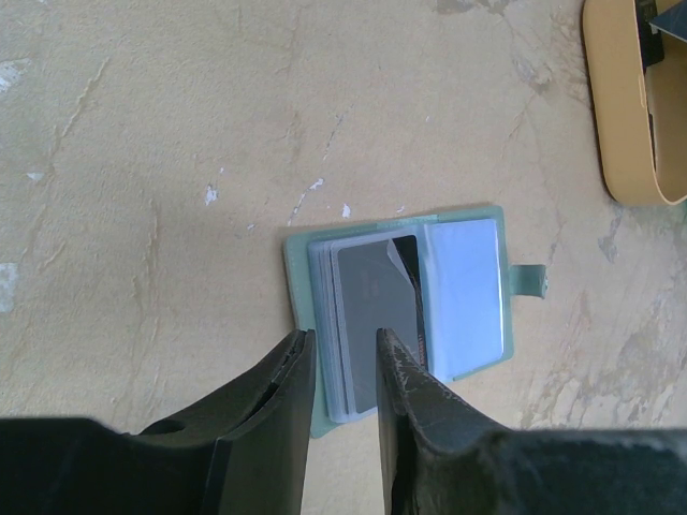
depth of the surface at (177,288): 20.2cm
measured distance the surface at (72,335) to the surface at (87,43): 11.3cm
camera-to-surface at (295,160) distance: 23.0cm
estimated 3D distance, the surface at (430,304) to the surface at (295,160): 11.0cm
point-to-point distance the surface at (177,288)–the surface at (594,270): 33.1cm
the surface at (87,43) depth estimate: 18.2cm
